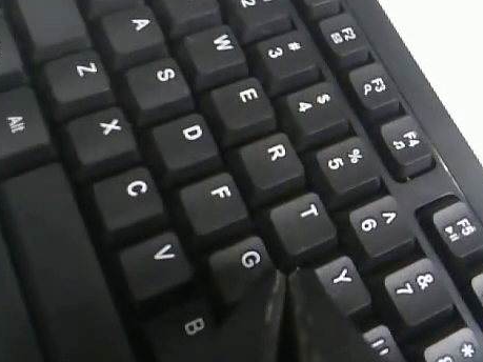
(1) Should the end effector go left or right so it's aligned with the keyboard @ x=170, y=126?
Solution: left
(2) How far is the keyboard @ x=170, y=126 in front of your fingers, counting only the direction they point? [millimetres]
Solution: 35
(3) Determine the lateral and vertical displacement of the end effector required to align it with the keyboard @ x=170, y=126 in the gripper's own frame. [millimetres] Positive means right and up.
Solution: -30, 41
